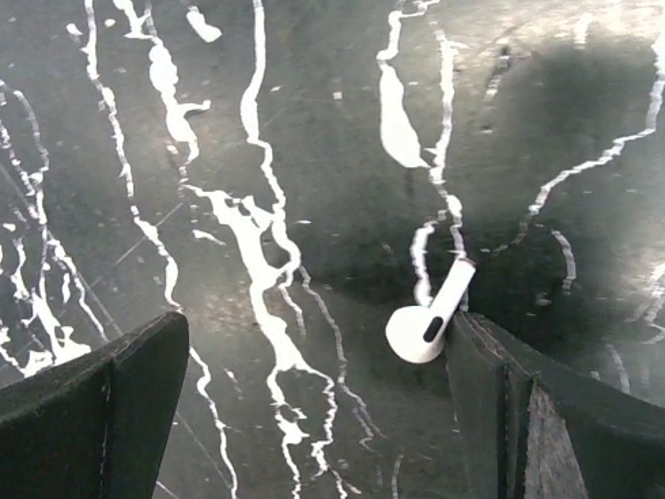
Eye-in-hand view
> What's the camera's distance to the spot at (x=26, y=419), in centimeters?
7.4 cm from the camera.
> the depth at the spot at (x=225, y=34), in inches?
6.1 in.
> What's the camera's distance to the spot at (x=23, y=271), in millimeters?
Approximately 210 mm.
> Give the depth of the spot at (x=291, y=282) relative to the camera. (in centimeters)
I'd say 16.8 cm.
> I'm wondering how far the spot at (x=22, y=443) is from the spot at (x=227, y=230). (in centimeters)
Estimated: 10.7 cm.
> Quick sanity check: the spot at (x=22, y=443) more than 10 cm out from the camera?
no
